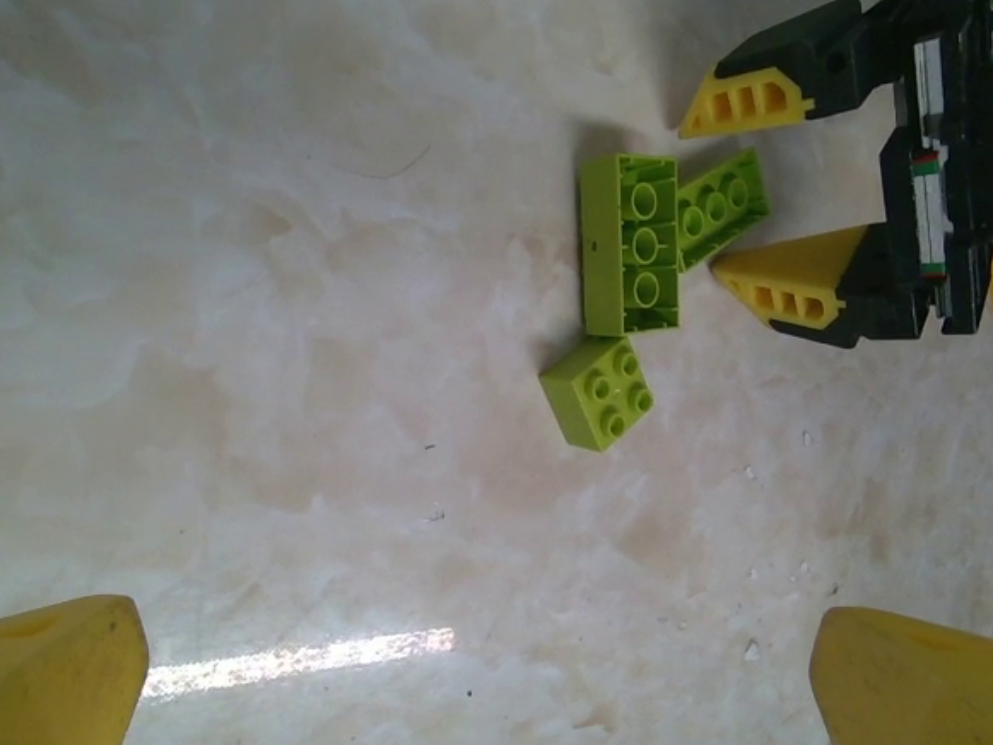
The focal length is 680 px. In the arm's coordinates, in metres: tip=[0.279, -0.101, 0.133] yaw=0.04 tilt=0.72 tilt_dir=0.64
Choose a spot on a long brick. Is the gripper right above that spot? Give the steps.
Long brick: pixel (631, 245)
Where the gripper would land: (232, 482)
Error right in the picture ≈ 0.135 m
Error up in the picture ≈ 0.075 m
Picture right, in the arm's axes = (cos(yaw), sin(yaw)) = (cos(0.04), sin(0.04)) = (0.999, 0.040)
Picture up, in the arm's axes = (-sin(yaw), cos(yaw)) = (-0.040, 0.999)
Move = error right * picture right + error up * picture up = 0.135 * (0.999, 0.040) + 0.075 * (-0.040, 0.999) = (0.132, 0.080) m
Goal = tip + move = (0.279, -0.101) + (0.132, 0.080) = (0.411, -0.021) m
Length of the move = sqrt(0.132^2 + 0.080^2) = 0.154 m
Lined up (within 0.02 m)? 0.154 >= 0.02, so no
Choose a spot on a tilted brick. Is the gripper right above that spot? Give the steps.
Tilted brick: pixel (722, 200)
Where the gripper would land: (232, 482)
Error right in the picture ≈ 0.197 m
Error up in the picture ≈ 0.099 m
Picture right, in the arm's axes = (cos(yaw), sin(yaw)) = (cos(0.04), sin(0.04)) = (0.999, 0.040)
Picture up, in the arm's axes = (-sin(yaw), cos(yaw)) = (-0.040, 0.999)
Move = error right * picture right + error up * picture up = 0.197 * (0.999, 0.040) + 0.099 * (-0.040, 0.999) = (0.193, 0.107) m
Goal = tip + move = (0.279, -0.101) + (0.193, 0.107) = (0.472, 0.006) m
Length of the move = sqrt(0.193^2 + 0.107^2) = 0.221 m
Lined up (within 0.02 m)? 0.221 >= 0.02, so no
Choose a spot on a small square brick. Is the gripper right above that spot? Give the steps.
Small square brick: pixel (602, 390)
Where the gripper would land: (232, 482)
Error right in the picture ≈ 0.125 m
Error up in the picture ≈ 0.023 m
Picture right, in the arm's axes = (cos(yaw), sin(yaw)) = (cos(0.04), sin(0.04)) = (0.999, 0.040)
Picture up, in the arm's axes = (-sin(yaw), cos(yaw)) = (-0.040, 0.999)
Move = error right * picture right + error up * picture up = 0.125 * (0.999, 0.040) + 0.023 * (-0.040, 0.999) = (0.124, 0.028) m
Goal = tip + move = (0.279, -0.101) + (0.124, 0.028) = (0.403, -0.073) m
Length of the move = sqrt(0.124^2 + 0.028^2) = 0.127 m
Lined up (within 0.02 m)? 0.127 >= 0.02, so no
